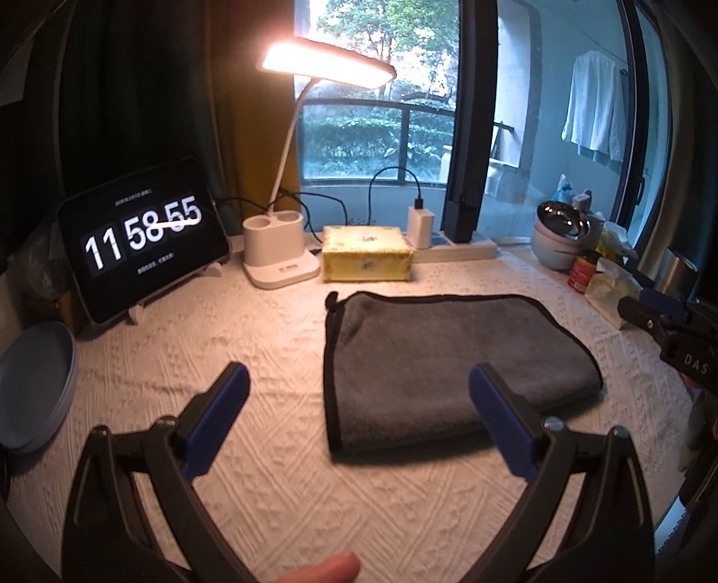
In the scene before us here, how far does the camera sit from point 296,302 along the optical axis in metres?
0.335

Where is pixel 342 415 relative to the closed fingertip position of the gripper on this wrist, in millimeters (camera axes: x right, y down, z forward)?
(-10, 56, 55)

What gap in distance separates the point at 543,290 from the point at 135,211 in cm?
63.7

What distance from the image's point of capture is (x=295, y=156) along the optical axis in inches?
15.96

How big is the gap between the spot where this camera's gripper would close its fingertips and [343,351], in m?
0.129

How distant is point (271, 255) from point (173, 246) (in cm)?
15.0

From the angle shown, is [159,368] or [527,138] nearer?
[159,368]

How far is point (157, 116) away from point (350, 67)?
1.027 ft

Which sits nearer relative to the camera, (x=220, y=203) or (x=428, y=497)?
(x=428, y=497)

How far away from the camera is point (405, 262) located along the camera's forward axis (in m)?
0.369

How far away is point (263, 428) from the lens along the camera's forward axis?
0.193 m

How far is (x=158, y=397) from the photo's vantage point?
0.641 ft

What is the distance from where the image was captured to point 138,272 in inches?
11.17

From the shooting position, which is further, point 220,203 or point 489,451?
point 220,203

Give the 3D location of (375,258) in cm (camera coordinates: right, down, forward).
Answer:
(2.5, -4.3, 36.2)

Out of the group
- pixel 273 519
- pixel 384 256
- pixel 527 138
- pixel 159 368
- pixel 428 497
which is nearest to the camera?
pixel 273 519

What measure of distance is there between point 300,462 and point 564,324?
14.87 inches

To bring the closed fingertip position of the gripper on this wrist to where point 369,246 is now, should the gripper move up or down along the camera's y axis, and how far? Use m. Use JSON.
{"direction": "up", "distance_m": 0.094}

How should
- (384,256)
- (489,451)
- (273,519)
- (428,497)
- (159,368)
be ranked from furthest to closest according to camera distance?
(384,256) > (159,368) > (489,451) > (428,497) > (273,519)

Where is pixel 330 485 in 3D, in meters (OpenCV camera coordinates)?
(-0.018, 0.139, 0.160)

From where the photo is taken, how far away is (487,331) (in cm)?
29.2

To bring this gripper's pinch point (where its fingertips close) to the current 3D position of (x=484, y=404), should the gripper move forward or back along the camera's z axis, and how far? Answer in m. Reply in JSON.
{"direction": "back", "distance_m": 0.040}

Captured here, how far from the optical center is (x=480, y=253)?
45.8 centimetres

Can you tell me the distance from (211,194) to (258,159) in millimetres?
96

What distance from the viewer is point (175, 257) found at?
1.084 ft

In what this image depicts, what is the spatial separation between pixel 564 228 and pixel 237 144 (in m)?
0.610

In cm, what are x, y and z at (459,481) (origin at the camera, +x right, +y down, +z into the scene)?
(7.7, 14.4, 16.0)
